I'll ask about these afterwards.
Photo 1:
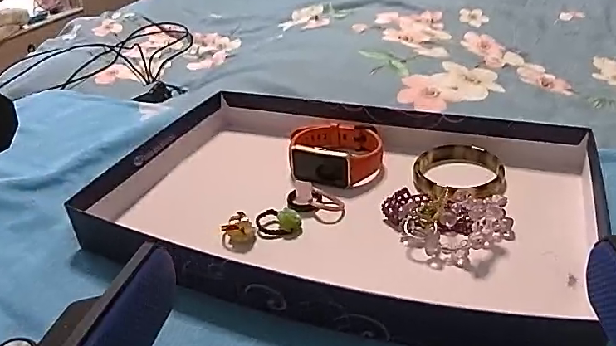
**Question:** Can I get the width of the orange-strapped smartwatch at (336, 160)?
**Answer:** About 0.064 m

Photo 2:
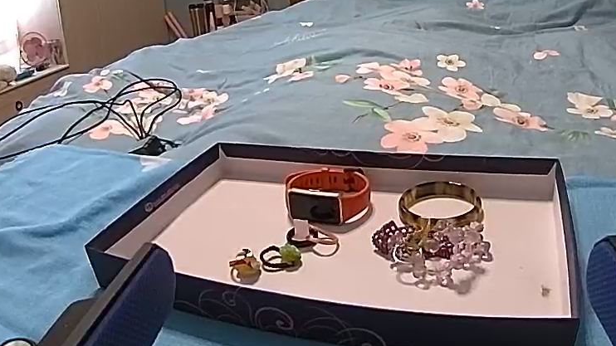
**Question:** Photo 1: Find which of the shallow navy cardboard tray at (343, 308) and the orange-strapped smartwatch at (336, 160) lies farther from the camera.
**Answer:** The orange-strapped smartwatch

